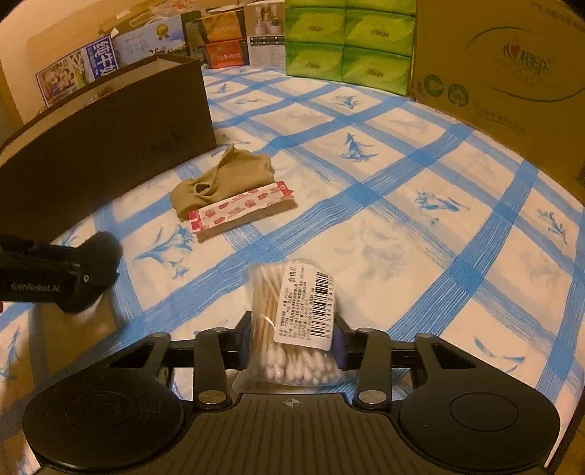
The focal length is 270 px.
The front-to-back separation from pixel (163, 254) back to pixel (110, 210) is 2in.
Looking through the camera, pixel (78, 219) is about 10in away.
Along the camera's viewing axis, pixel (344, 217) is 9in out.
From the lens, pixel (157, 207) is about 10in away.
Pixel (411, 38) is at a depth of 13in.
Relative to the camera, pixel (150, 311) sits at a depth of 7in.
